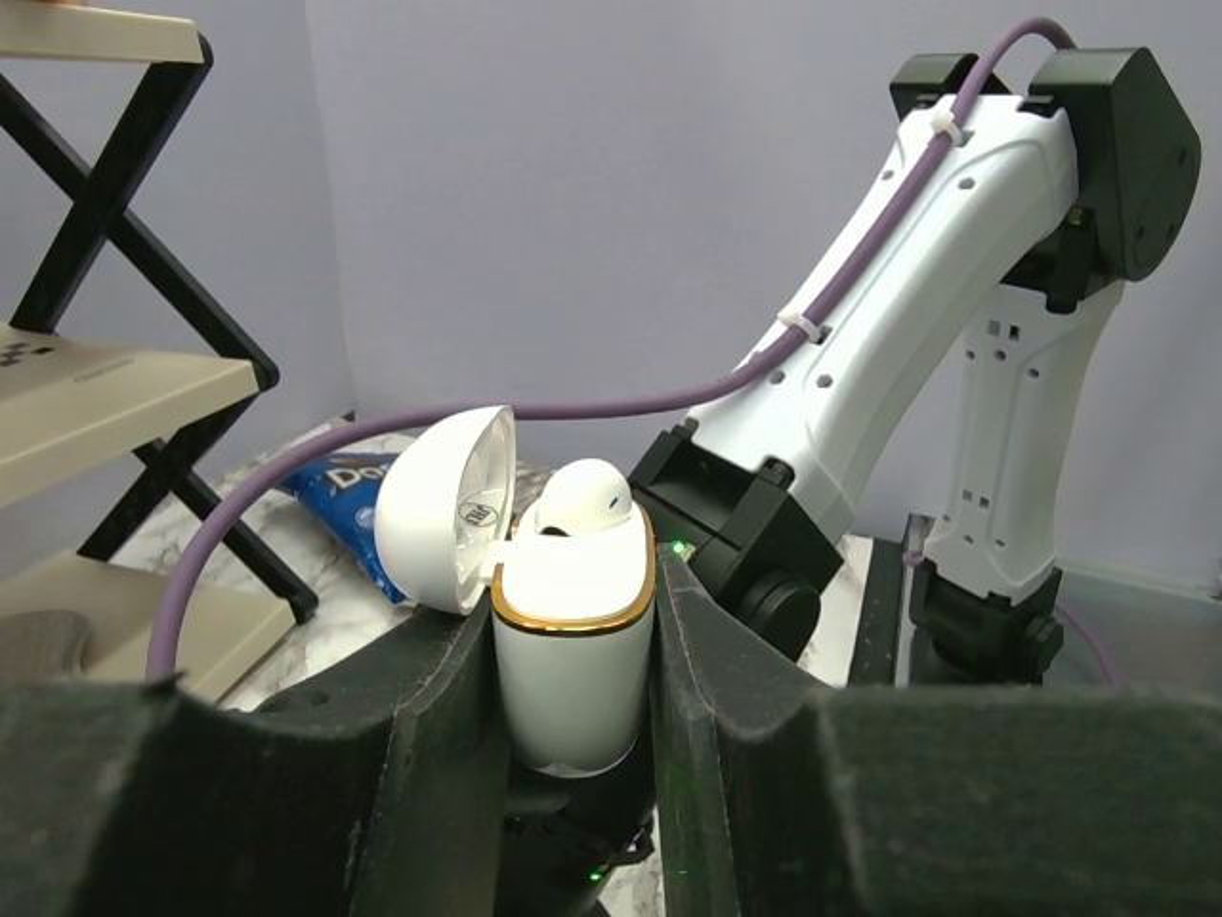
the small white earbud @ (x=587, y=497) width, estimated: 0.6 inches
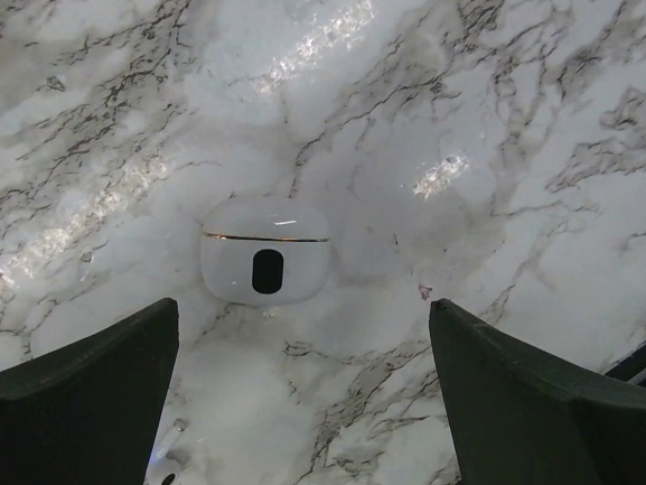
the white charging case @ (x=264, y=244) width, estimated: 2.0 inches
